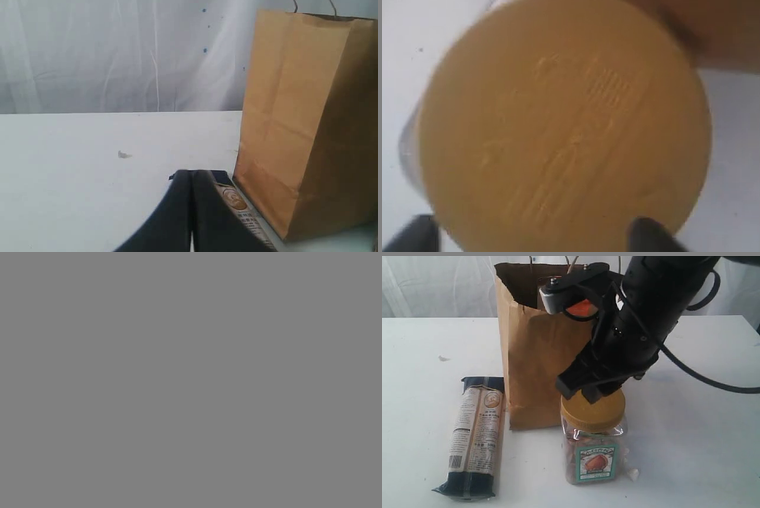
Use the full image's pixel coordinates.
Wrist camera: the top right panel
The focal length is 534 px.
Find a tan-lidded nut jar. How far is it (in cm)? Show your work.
Position in the image: (567, 132)
Opposite edges: (461, 249), (664, 29)
Size in pixels = √((664 - 461)² + (249 - 29)²) = 299 px
Physical size ≈ 8.4 cm
Depth = focal length · physical size / size in pixels = 534 · 8.4 / 299 = 15.0 cm
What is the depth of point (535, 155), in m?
0.150
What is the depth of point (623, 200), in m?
0.152
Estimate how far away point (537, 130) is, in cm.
15.0
